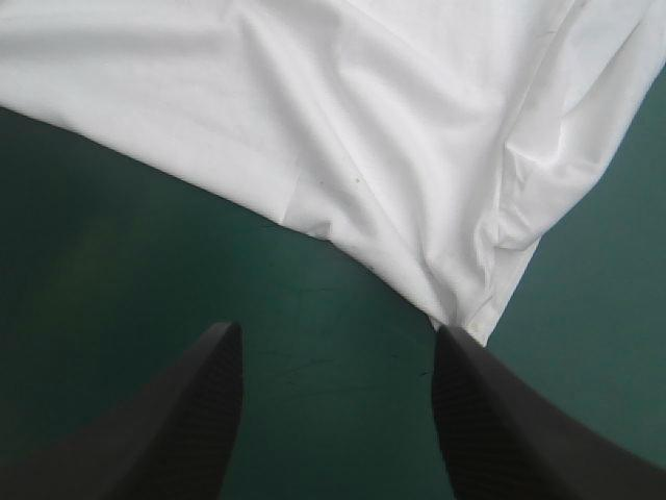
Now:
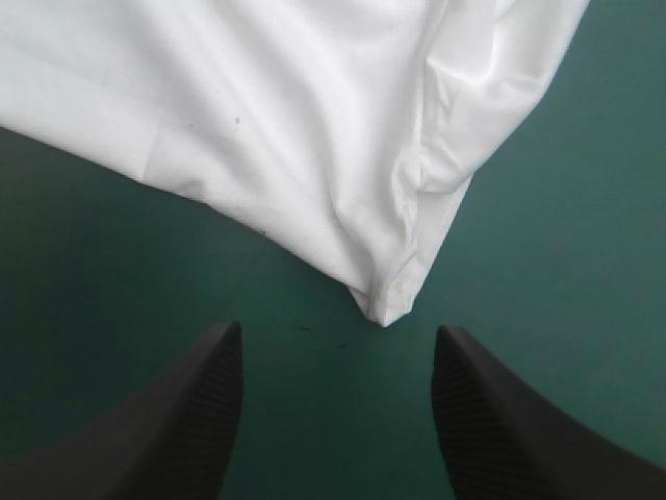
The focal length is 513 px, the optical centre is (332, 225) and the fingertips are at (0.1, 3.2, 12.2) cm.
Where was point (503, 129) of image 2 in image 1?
[567, 202]
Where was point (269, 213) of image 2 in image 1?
[377, 253]
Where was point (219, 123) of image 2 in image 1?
[343, 182]
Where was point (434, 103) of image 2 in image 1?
[511, 178]
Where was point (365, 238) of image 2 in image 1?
[450, 281]
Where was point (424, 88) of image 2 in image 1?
[502, 166]
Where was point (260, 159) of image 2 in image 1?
[372, 212]
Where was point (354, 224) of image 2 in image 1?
[441, 270]
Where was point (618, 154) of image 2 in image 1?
out of view
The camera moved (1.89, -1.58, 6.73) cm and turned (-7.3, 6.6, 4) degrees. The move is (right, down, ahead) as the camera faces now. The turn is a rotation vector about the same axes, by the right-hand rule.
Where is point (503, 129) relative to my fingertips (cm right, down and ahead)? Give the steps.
Match in image 1: (567, 202)
Lens distortion: small
Without the rotation = (567, 202) rotated by (7.3, -6.6, -4) degrees = (497, 124)
Shift in x = 497 - 503 = -6 px, too small to triangulate
Depth by eye ≈ 22.4 cm
Right of the camera = (x - centre x) * depth / focal length = (503 - 332) * 22.4 / 513 = 7.5 cm
Down from the camera = (y - centre y) * depth / focal length = (129 - 225) * 22.4 / 513 = -4.2 cm
Offset = (right, down, depth) - fingertips = (7.5, -4.2, 22.4) - (0.1, 3.2, 12.2) = (7.4, -7.4, 10.2) cm
Would closing now pinch that exact spot? no
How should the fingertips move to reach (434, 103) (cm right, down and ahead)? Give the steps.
Match in image 1: (511, 178)
Lens distortion: small
Without the rotation = (511, 178) rotated by (7.3, -6.6, -4) degrees = (444, 103)
Shift in x = 444 - 434 = 10 px
Pixels from centre = 444 - 332 = 112 px
Depth = (focal length * move right - pixels from centre * move ahead) / shift = (513 * 1.89 - 112 * 6.73) / 10 = (969.57 - 753.76) / 10 = 215.81 / 10 = 21.6 cm
Right of the camera = (x - centre x) * depth / focal length = (434 - 332) * 21.6 / 513 = 4.3 cm
Down from the camera = (y - centre y) * depth / focal length = (103 - 225) * 21.6 / 513 = -5.1 cm
Offset = (right, down, depth) - fingertips = (4.3, -5.1, 21.6) - (0.1, 3.2, 12.2) = (4.2, -8.3, 9.4) cm
Would closing now pinch that exact spot? no
